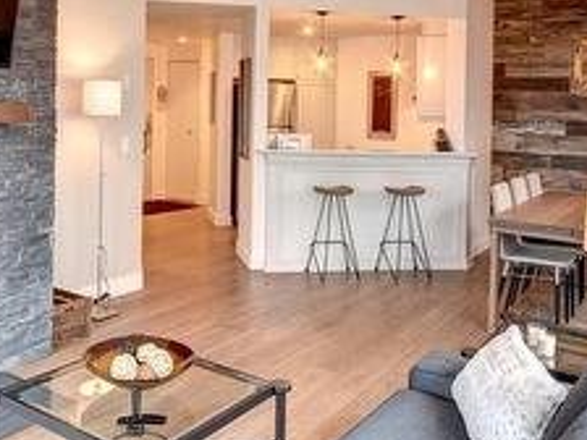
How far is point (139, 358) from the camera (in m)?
2.39
